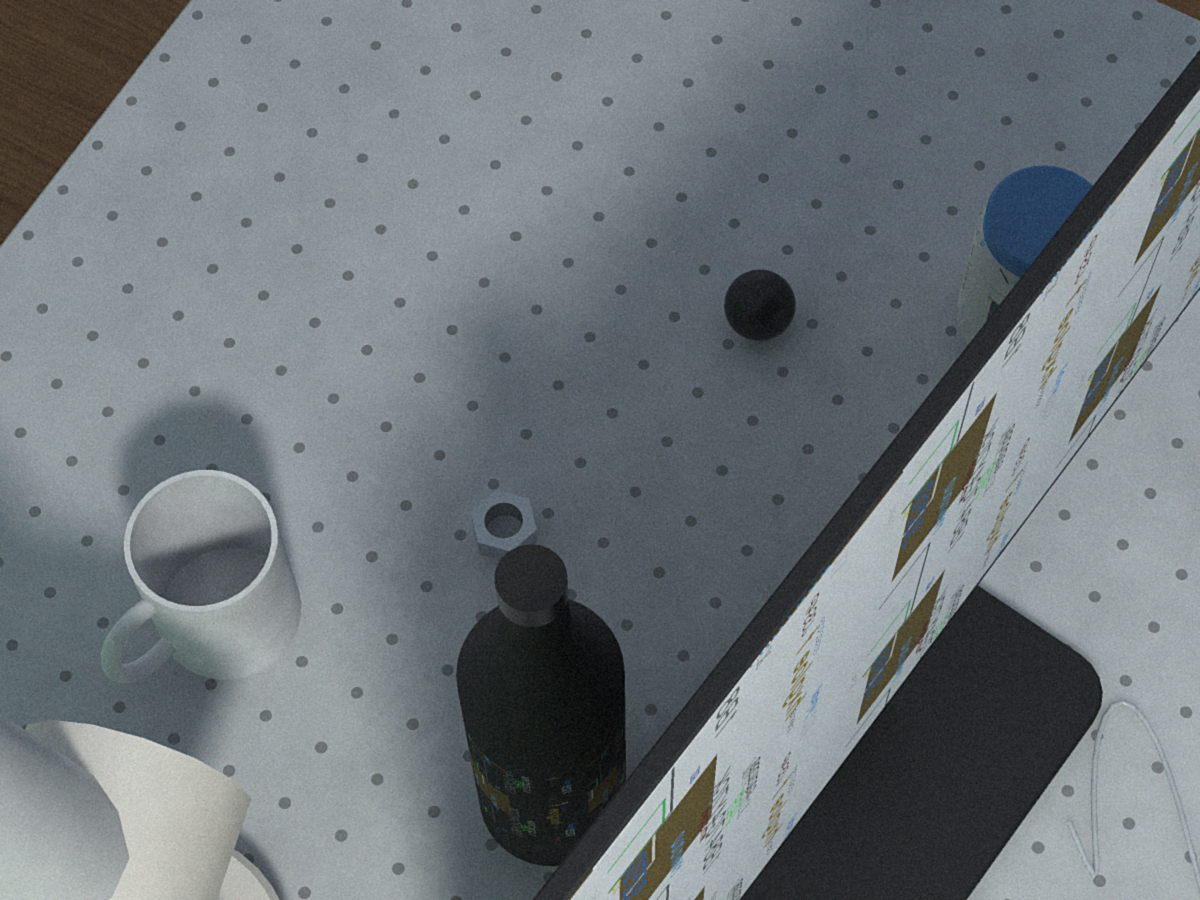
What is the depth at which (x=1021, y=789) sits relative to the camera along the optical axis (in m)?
1.308

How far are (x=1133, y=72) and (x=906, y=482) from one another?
2.147 feet

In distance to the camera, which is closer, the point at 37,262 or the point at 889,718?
the point at 889,718

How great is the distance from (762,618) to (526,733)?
0.912ft

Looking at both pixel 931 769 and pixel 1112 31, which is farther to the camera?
pixel 1112 31

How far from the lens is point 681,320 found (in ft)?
4.705

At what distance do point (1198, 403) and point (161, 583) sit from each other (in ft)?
1.880

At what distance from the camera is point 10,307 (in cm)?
144.3

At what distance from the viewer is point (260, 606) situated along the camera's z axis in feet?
4.216

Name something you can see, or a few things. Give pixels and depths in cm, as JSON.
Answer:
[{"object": "bottle", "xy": [542, 710], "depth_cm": 111.6}]

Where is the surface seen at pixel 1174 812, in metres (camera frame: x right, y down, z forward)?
(0.295, 0.186, 1.312)

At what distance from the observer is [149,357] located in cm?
142.9

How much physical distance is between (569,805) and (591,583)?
184mm

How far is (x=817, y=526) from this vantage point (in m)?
1.381

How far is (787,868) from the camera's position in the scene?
4.239 feet

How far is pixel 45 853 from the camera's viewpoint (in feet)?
3.397

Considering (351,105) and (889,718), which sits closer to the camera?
(889,718)

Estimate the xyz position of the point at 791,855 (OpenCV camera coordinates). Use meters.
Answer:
(0.097, 0.205, 1.295)
